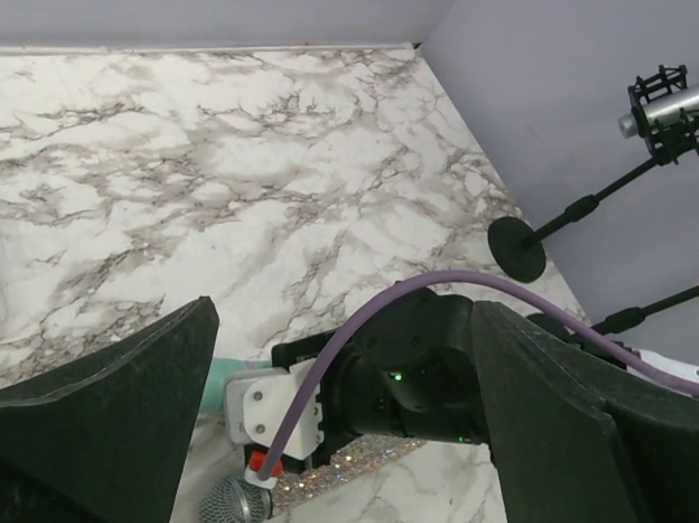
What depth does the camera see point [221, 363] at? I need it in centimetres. 43.7cm
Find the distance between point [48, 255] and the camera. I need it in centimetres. 44.1cm
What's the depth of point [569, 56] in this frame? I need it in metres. 0.747m
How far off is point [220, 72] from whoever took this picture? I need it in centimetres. 63.2cm
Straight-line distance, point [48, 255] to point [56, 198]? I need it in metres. 0.058m
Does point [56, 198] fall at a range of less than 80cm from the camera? yes
